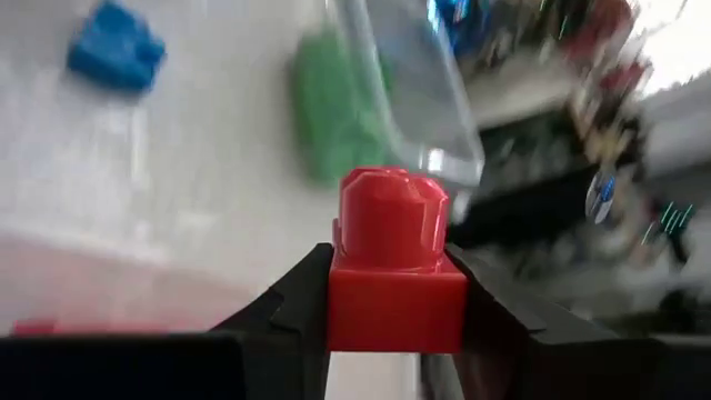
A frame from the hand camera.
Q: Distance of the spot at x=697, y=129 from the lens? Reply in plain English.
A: The spot at x=697, y=129 is at a depth of 239.4 centimeters.
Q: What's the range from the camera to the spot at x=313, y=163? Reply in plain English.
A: Along the camera's viewing axis, the spot at x=313, y=163 is 43.7 centimeters out.
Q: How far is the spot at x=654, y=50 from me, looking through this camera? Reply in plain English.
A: From the viewpoint of this photo, the spot at x=654, y=50 is 257.9 centimeters away.
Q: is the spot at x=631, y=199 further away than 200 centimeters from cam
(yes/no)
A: Yes.
